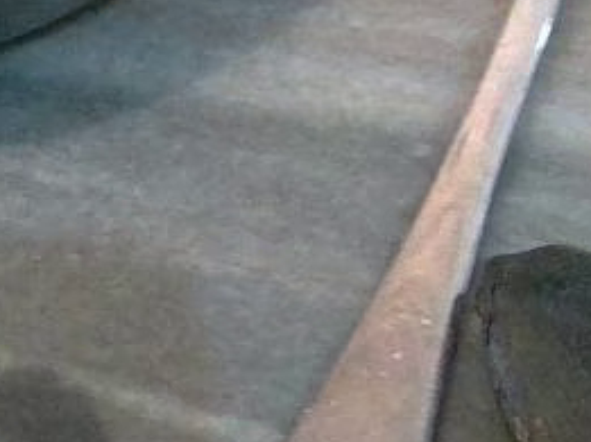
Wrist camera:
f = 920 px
Question: Work out how far the point at (1, 75) is from the camera's viewpoint. In cm, please.
Answer: The depth is 14.5 centimetres.

Question: Compared to the point at (519, 334), how much farther from the lens is the point at (234, 275) in cm?
Answer: The point at (234, 275) is 2.1 centimetres farther back.

Question: Give me the depth of the point at (329, 155). In cm, please.
Answer: The point at (329, 155) sits about 12.3 centimetres away.

Question: What's the depth to the point at (50, 62) in cm?
Answer: Close to 14.4 centimetres.

Question: What's the as-the-crow-flies distance from the point at (166, 114) to the point at (19, 368) in cm?
Answer: The distance is about 4.3 centimetres.

